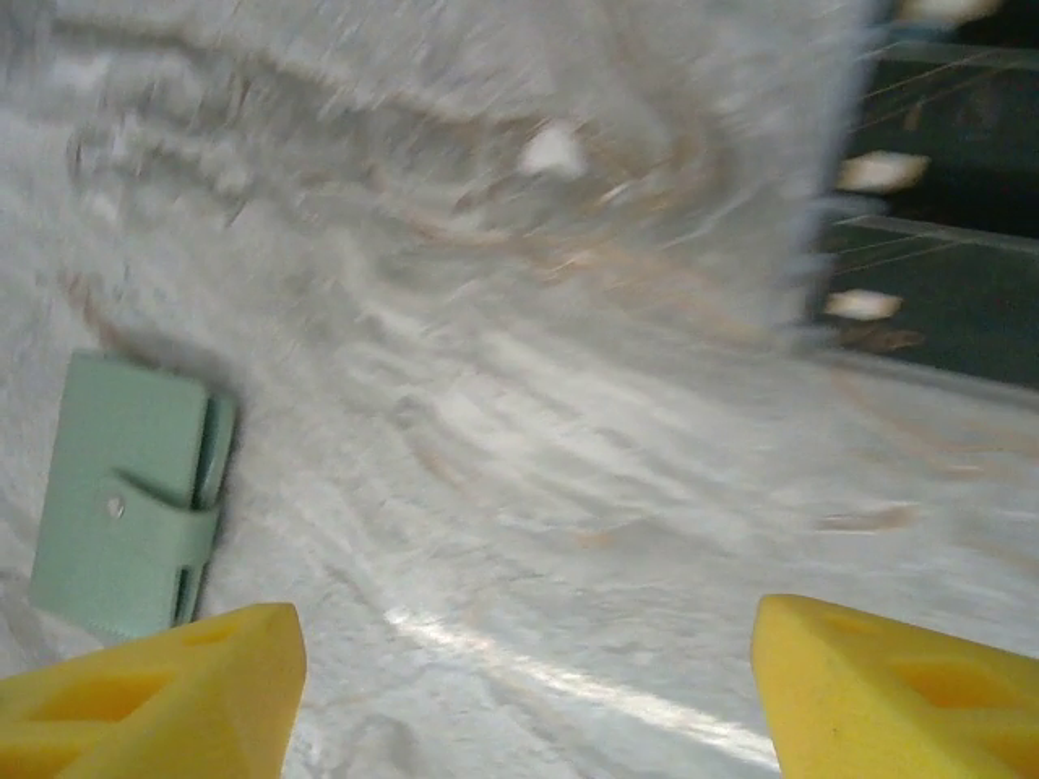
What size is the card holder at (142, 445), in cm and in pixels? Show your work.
Physical size ≈ 10.7 cm
Edges: (109, 636), (156, 372)
Apparent size = √((156 - 109)² + (636 - 372)²) = 268 px
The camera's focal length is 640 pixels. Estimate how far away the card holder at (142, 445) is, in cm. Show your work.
Depth = focal length · physical size / apparent size = 640 · 10.7 / 268 = 25.6 cm
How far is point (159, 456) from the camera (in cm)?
23.5
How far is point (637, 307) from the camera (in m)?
0.200
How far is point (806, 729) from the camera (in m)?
0.079
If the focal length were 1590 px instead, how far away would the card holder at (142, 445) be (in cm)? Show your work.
Depth = focal length · physical size / apparent size = 1590 · 10.7 / 268 = 63.5 cm
